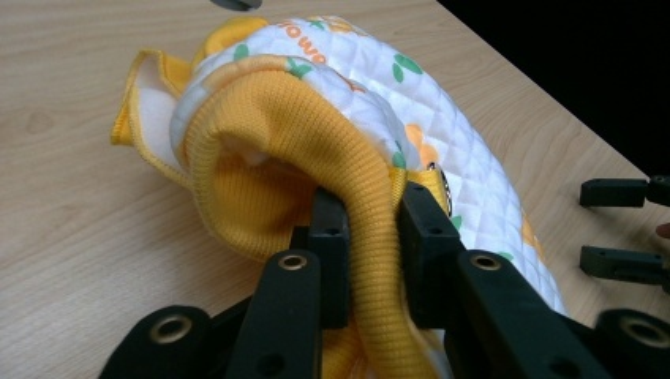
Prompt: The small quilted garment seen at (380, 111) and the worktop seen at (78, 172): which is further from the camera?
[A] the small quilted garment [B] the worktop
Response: [B]

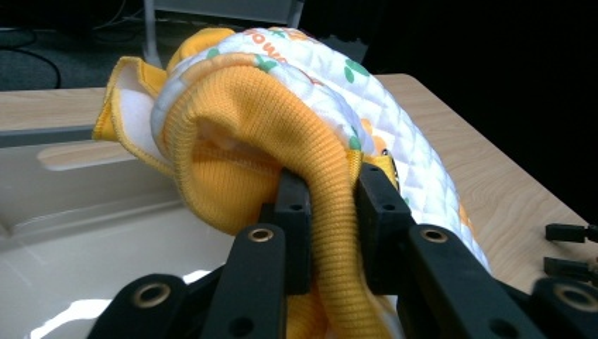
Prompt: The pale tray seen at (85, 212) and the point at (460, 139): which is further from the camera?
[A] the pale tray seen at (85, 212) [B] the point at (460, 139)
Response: [B]

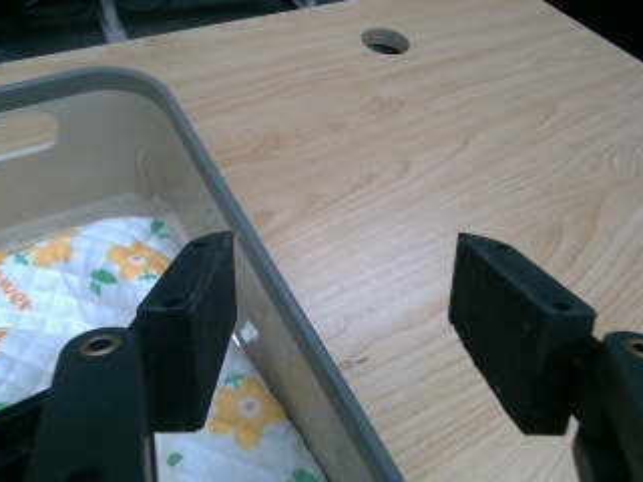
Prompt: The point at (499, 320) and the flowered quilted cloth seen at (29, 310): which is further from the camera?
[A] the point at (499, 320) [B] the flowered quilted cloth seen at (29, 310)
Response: [B]

